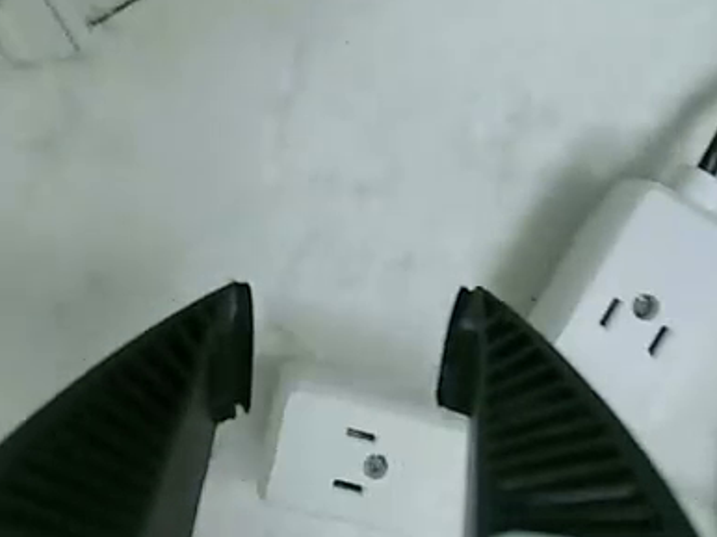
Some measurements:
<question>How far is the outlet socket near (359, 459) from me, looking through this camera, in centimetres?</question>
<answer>Approximately 19 cm</answer>
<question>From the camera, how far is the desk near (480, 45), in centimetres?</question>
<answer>Approximately 20 cm</answer>
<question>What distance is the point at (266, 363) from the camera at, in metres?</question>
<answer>Approximately 0.21 m</answer>
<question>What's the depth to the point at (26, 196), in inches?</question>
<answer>Approximately 8 in</answer>
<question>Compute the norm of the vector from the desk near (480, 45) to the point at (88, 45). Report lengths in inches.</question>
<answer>Approximately 4 in</answer>
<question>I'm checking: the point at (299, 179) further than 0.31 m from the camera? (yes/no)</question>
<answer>No</answer>
